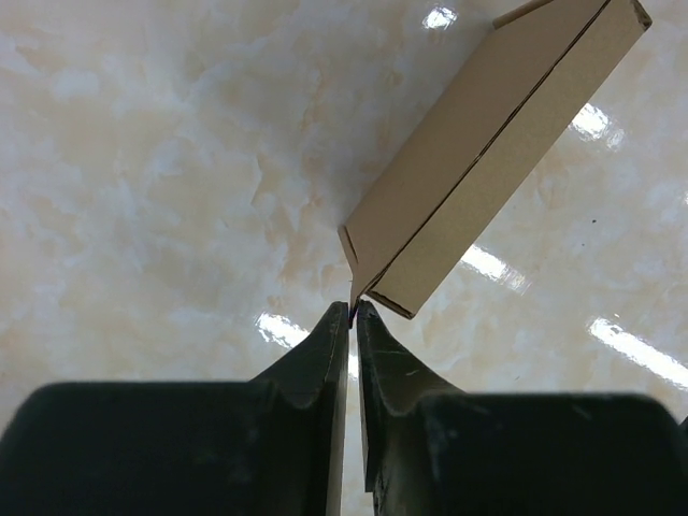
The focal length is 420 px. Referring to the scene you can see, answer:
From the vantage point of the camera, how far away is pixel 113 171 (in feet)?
0.738

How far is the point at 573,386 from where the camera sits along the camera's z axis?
262 mm

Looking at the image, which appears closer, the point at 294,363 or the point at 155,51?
the point at 294,363

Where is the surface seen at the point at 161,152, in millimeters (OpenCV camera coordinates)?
(-100, -57, 223)

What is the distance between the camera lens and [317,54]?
213 mm

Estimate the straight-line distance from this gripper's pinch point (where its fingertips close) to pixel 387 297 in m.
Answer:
0.014

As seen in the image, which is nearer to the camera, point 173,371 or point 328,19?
point 328,19

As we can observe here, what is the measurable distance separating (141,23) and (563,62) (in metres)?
0.196

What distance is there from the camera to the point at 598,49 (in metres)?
0.133

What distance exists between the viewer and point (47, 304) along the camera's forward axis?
24.2 centimetres

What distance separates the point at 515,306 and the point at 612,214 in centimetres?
7.5

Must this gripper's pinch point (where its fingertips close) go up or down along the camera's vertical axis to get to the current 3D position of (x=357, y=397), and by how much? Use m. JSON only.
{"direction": "down", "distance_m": 0.067}

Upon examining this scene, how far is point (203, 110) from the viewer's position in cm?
21.8

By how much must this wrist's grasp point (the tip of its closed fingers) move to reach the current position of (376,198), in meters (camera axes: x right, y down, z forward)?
(0.013, -0.049, 0.059)

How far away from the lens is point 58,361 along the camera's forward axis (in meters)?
0.251

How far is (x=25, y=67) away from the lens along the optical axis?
0.693ft

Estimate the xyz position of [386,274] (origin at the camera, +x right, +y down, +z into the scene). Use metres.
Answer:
(0.013, 0.006, 0.149)

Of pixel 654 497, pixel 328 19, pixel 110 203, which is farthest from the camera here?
pixel 110 203

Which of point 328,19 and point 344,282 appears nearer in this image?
point 328,19

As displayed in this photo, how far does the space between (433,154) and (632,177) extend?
0.440 ft

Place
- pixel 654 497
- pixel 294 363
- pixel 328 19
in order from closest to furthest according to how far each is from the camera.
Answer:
pixel 654 497
pixel 294 363
pixel 328 19

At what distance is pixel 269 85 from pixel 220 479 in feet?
0.710

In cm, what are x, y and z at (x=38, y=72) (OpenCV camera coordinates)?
(-15.9, -9.5, 21.2)

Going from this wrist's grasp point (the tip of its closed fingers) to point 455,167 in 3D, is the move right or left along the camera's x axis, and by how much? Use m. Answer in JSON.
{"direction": "right", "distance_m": 0.037}

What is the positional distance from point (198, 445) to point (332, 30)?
8.68 inches

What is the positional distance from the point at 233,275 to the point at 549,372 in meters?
0.201

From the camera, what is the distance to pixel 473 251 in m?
0.239
